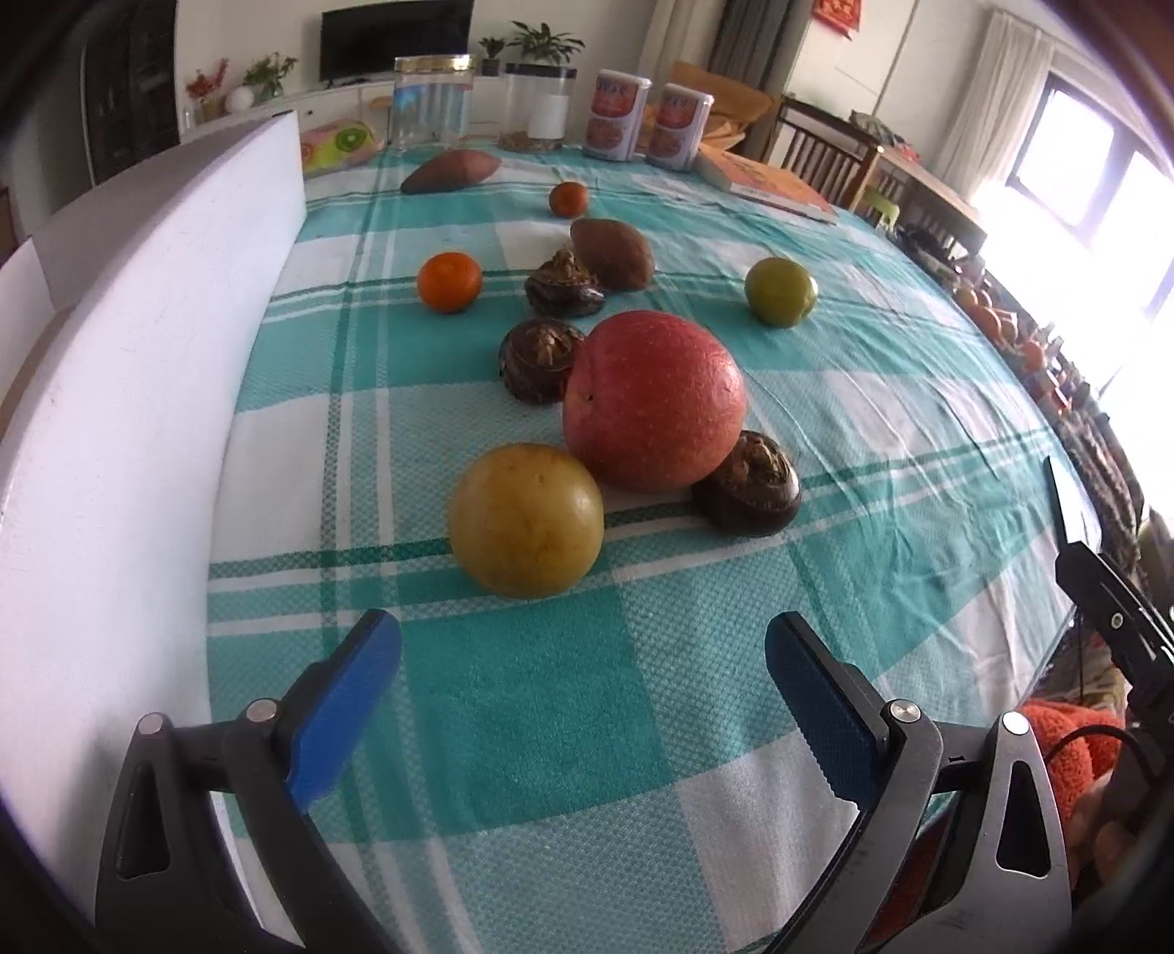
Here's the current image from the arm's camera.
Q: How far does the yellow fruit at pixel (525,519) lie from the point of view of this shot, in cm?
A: Roughly 11.7 centimeters.
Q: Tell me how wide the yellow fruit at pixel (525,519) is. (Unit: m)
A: Somewhere near 0.045 meters.
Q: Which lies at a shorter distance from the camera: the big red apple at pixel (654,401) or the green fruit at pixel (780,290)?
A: The big red apple is nearer.
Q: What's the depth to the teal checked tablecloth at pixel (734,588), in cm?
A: Somewhere near 15.9 centimeters.
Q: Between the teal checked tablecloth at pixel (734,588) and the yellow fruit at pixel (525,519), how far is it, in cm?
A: Around 8.8 centimeters.
